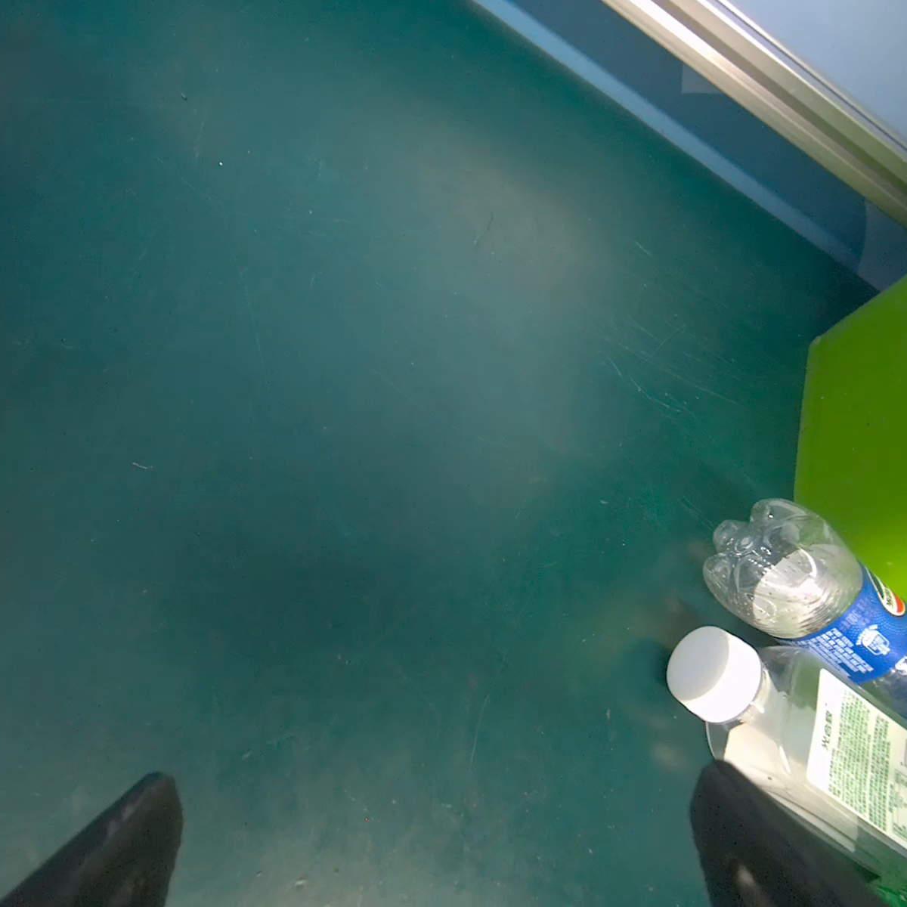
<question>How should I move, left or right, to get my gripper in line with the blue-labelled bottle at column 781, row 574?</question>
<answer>right</answer>
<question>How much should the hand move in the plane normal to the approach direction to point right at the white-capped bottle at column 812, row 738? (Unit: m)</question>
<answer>0.175 to the right, 0.108 down</answer>
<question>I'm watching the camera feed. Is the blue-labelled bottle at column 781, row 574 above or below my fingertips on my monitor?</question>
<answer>above</answer>
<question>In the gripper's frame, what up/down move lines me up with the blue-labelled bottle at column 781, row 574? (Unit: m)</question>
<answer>0.058 down</answer>
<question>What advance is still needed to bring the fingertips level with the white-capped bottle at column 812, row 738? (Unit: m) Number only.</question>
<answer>0.094</answer>
